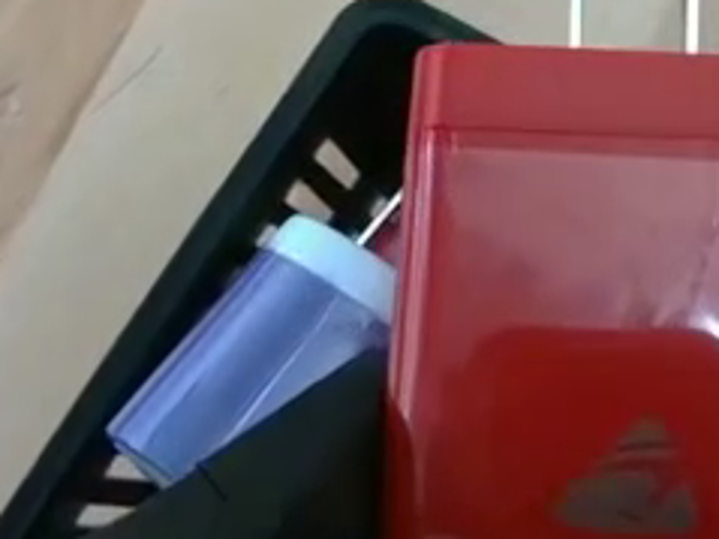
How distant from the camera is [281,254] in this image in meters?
0.111

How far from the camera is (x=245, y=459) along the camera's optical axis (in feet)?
0.261

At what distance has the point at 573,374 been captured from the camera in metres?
0.084

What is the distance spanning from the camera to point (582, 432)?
8.4 cm

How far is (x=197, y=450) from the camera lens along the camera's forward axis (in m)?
0.114

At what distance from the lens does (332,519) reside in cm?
7.9

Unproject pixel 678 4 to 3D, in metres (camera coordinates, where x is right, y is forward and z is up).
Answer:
(0.057, 0.165, 0.047)

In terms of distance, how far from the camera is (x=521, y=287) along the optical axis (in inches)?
3.41

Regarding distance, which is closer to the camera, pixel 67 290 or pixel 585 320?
pixel 585 320

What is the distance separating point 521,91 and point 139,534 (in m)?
0.049

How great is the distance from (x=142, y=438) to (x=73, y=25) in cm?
9.6

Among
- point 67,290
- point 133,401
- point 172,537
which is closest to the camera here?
point 172,537

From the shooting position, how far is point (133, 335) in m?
0.121

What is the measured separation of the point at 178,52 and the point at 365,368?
10.0 cm

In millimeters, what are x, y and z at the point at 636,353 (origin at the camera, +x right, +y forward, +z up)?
(24, 83, -7)

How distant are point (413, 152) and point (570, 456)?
0.031 metres

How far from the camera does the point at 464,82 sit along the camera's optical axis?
0.297 ft

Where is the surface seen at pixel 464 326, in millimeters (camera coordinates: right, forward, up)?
(10, 87, -5)

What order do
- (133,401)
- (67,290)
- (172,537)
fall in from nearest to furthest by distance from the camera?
(172,537) → (133,401) → (67,290)

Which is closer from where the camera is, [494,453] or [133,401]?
[494,453]

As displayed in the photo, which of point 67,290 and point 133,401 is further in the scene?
point 67,290

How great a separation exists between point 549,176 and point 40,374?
0.118m
